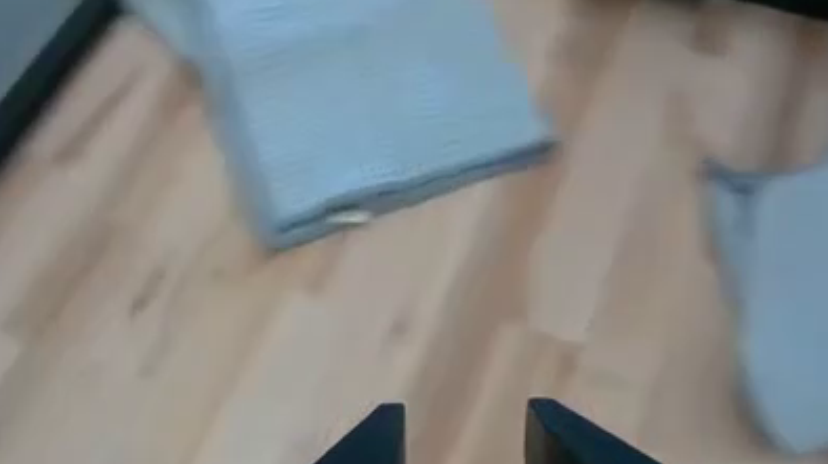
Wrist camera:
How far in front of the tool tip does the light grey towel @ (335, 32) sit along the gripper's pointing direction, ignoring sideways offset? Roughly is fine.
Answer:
43 centimeters
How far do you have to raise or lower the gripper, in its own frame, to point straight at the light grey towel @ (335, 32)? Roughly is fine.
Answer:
8 centimeters up
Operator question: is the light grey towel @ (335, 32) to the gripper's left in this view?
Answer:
yes
